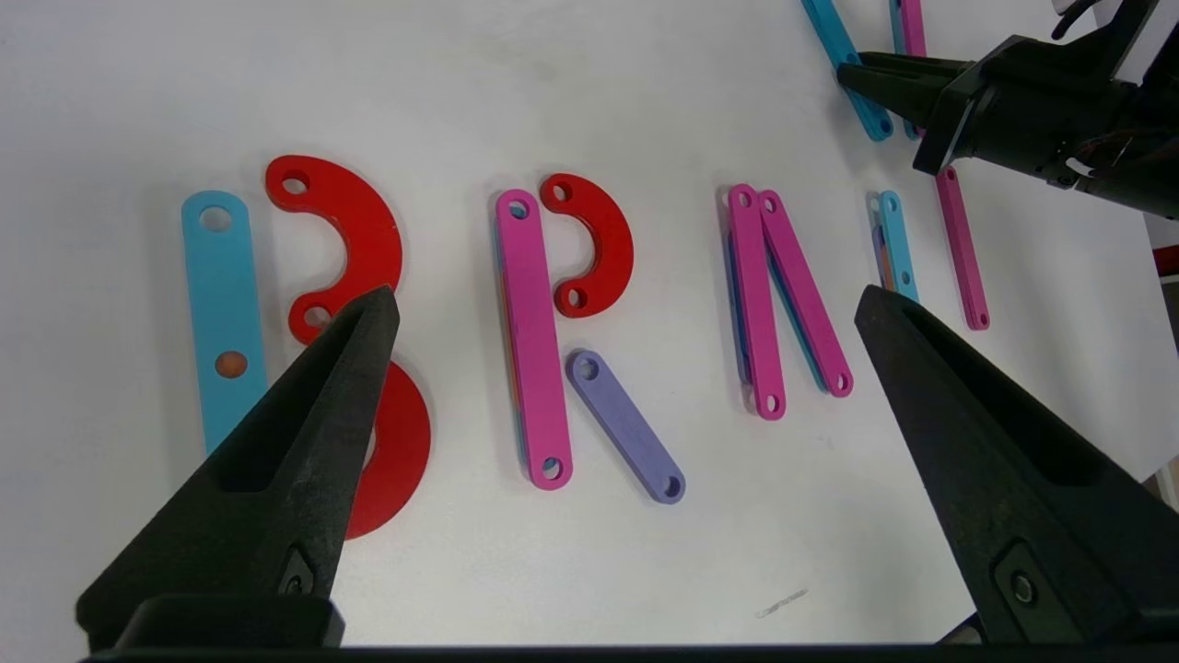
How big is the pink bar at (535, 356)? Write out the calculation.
Actual span ≈ 13.1 cm
Edges: (516, 189), (551, 489)
Apparent span = sqrt((551 - 516)^2 + (489 - 189)^2) = 302 px
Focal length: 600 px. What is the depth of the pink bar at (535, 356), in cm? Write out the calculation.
Distance = focal length * actual span / apparent span = 600 * 13.1 / 302 = 26.0 cm
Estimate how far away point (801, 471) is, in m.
0.340
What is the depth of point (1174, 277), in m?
0.672
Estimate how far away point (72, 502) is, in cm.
18.4
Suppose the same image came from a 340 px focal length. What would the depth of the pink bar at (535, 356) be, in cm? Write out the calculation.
Distance = focal length * actual span / apparent span = 340 * 13.1 / 302 = 14.7 cm
